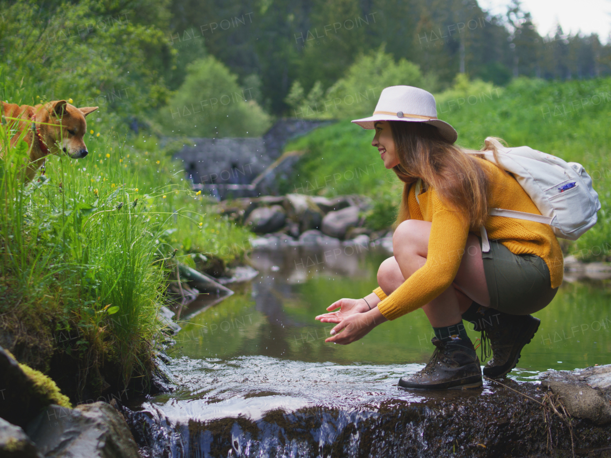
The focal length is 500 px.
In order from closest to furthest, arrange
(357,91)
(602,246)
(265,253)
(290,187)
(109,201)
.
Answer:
(109,201) < (602,246) < (265,253) < (290,187) < (357,91)

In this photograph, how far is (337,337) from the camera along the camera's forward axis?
2087 mm

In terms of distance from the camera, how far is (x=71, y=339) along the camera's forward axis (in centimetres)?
212

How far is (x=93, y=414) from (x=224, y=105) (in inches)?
1307

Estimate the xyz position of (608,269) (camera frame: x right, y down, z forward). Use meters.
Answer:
(4.39, 0.59, 7.45)

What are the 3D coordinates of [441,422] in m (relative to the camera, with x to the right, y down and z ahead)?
(0.57, 0.82, 2.14)

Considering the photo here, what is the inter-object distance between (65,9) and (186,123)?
79.1ft

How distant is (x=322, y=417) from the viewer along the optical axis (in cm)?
212

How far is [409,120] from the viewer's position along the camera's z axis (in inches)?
90.4

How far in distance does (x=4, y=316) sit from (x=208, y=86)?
111ft

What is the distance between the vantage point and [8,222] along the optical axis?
6.42 ft

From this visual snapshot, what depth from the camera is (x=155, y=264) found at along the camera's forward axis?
3.72 m

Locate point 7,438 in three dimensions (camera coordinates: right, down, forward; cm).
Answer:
(-77, 55, 129)

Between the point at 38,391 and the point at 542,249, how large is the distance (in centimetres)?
213

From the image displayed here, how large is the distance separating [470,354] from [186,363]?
5.21ft

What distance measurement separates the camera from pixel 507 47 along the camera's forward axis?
5817cm

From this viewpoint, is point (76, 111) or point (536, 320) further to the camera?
point (76, 111)

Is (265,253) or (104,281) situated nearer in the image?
(104,281)

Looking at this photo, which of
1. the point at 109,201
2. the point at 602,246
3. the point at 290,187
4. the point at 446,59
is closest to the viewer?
the point at 109,201

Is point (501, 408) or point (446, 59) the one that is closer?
point (501, 408)

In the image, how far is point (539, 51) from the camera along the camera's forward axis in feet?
177

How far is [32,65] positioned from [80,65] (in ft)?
4.63

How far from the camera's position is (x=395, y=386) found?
246cm
